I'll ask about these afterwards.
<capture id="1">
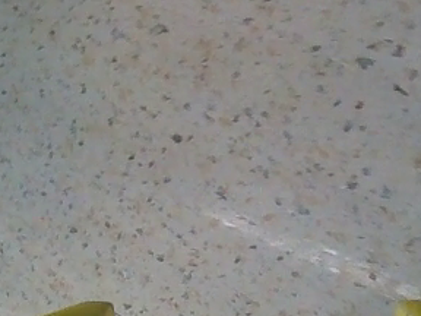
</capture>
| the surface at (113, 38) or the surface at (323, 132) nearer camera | The surface at (323, 132). |
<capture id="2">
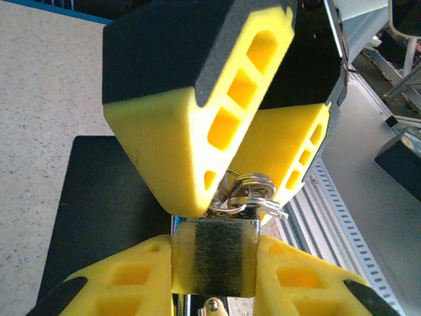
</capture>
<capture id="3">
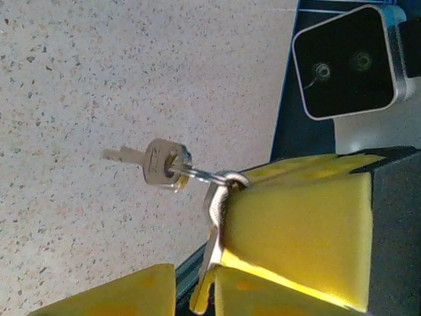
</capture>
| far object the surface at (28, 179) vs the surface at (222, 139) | The surface at (222, 139). |
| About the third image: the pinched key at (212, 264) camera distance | 90 mm. |
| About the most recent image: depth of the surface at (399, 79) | 141 mm. |
